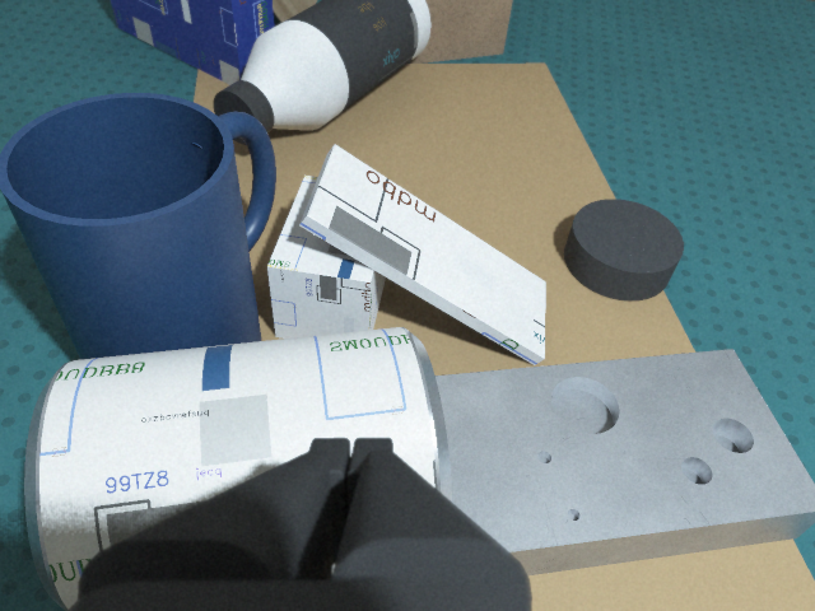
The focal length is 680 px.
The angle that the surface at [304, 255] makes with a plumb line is 90°.
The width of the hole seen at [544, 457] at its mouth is 0.005 metres.
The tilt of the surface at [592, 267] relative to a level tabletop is 90°.
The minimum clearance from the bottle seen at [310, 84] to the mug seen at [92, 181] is 0.061 metres.
